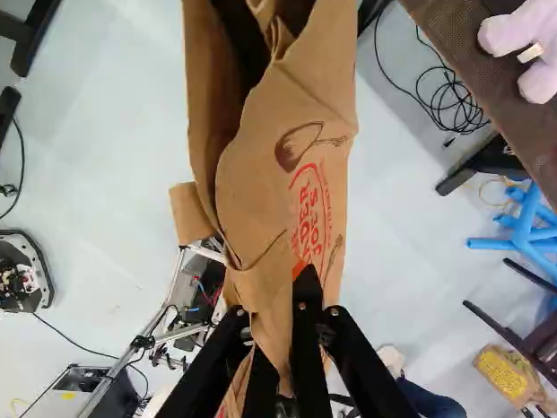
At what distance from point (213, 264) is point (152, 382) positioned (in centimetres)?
169.6

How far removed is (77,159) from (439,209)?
2.039 m

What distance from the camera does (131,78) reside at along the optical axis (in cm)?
110.1

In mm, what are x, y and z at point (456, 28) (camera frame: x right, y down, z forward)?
(372, -379, 439)

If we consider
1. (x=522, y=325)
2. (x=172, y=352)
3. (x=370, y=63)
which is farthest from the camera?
(x=522, y=325)

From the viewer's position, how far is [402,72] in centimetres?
101.6

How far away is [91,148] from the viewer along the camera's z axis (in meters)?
1.195

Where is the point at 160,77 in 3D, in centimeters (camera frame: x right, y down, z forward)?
(-57.7, -63.7, 109.2)

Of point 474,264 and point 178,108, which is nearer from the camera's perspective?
point 178,108

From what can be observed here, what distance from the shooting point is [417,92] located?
1.037 meters

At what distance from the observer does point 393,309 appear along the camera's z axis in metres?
1.359

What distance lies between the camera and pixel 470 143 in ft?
3.564

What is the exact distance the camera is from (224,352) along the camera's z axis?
0.099 meters

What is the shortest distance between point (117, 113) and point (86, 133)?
0.212m

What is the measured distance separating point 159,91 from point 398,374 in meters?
2.245

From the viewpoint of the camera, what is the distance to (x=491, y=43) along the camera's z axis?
0.402 m

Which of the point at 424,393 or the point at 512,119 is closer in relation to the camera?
the point at 512,119
